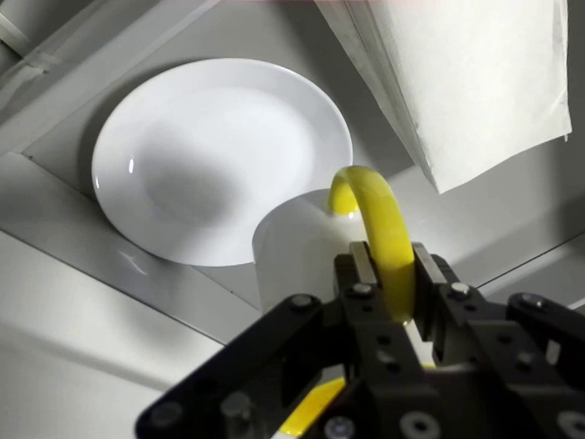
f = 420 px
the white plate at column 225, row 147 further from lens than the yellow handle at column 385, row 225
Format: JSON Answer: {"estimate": true}
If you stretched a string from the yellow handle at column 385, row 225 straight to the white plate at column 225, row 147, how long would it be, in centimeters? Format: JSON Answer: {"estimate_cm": 18.7}
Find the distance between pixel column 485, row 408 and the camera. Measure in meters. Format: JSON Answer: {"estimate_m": 0.083}
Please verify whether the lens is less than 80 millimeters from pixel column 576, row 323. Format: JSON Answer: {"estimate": false}
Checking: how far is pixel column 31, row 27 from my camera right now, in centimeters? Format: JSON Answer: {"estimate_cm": 28.5}
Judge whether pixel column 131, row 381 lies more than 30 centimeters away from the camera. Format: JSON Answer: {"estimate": false}
